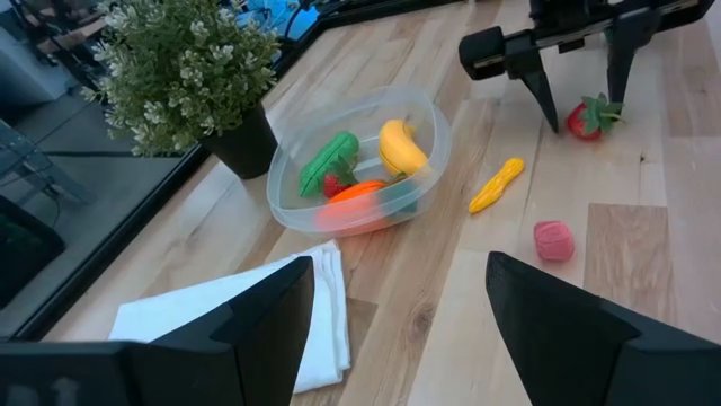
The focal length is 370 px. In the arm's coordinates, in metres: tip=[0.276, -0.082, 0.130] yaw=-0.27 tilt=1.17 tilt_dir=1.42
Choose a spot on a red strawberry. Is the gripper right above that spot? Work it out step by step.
Red strawberry: pixel (586, 120)
Going straight down, the gripper lands: below the picture
Offset right in the picture ≈ 0.154 m
Offset up in the picture ≈ 0.211 m
Picture right, in the arm's axes = (cos(yaw), sin(yaw)) = (cos(-0.27), sin(-0.27)) = (0.964, -0.267)
Picture up, in the arm's axes = (-sin(yaw), cos(yaw)) = (0.267, 0.964)
Move = offset right × picture right + offset up × picture up = 0.154 × (0.964, -0.267) + 0.211 × (0.267, 0.964) = (0.205, 0.162) m
Target = tip + move = (0.276, -0.082) + (0.205, 0.162) = (0.481, 0.080) m
Distance to move = √(0.205² + 0.162²) = 0.261 m
Lined up (within 0.02 m)? 0.261 ≥ 0.02, so no
